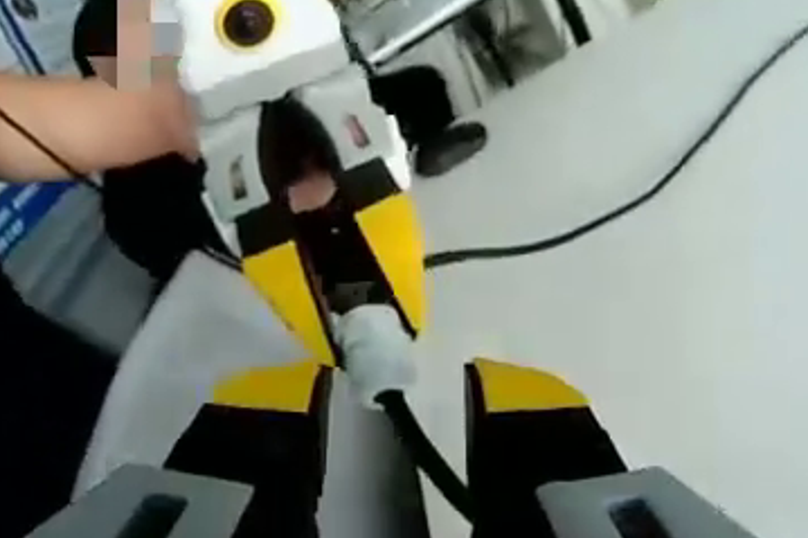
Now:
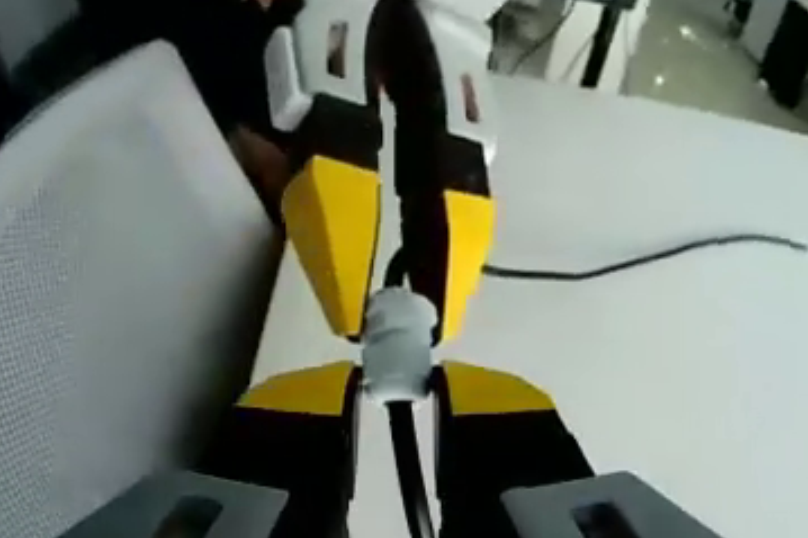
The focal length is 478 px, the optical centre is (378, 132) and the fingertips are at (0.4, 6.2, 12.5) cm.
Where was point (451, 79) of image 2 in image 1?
[335, 129]
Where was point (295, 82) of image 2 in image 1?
[220, 223]
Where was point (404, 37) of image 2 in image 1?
[294, 127]
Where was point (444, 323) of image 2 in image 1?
[409, 317]
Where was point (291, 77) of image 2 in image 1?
[217, 222]
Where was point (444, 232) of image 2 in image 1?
[368, 245]
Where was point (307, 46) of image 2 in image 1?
[217, 193]
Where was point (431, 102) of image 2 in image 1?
[324, 161]
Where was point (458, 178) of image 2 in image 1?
[366, 197]
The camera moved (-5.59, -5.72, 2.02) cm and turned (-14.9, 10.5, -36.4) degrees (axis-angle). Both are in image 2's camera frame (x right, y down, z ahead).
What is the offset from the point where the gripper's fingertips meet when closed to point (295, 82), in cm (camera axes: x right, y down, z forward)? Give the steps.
Match in image 1: (220, 223)
Lens distortion: small
Corrected for the turn = (220, 223) rotated by (14.9, -10.5, 36.4) degrees = (132, -44)
Disparity in x = 132 - 295 = -163 px
Pixels from centre = 132 - 378 = -246 px
Depth = (focal length × move right - pixels from centre × move ahead) / disparity = (478 × (-5.59) - (-246) × 2.02) / (-163) = (-2672.02 - (-496.92)) / (-163) = -2175.1 / (-163) = 13.3 cm
Right of the camera = (x - centre x) × depth / focal length = (295 - 378) × 13.3 / 478 = -2.3 cm
Down from the camera = (y - centre y) × depth / focal length = (82 - 132) × 13.3 / 478 = -1.4 cm
From the fingertips = (right, down, depth) - fingertips = (-2.3, -1.4, 13.3) - (0.4, 6.2, 12.5) = (-2.7, -7.6, 0.8) cm
Would closing now pinch that exact spot? no
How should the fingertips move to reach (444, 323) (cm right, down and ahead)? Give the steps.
Match in image 1: (409, 317)
Lens distortion: small
Corrected for the turn = (409, 317) rotated by (14.9, -10.5, 36.4) degrees = (253, 151)
Disparity in x = 253 - 444 = -191 px
Pixels from centre = 253 - 378 = -125 px
Depth = (focal length × move right - pixels from centre × move ahead) / disparity = (478 × (-5.59) - (-125) × 2.02) / (-191) = (-2672.02 - (-252.5)) / (-191) = -2419.52 / (-191) = 12.7 cm
Right of the camera ≈ 1.9 cm
Down from the camera ≈ 5.4 cm
From the fingertips = (right, down, depth) - fingertips = (1.9, 5.4, 12.7) - (0.4, 6.2, 12.5) = (1.5, -0.8, 0.2) cm
Would closing now pinch that exact spot? yes
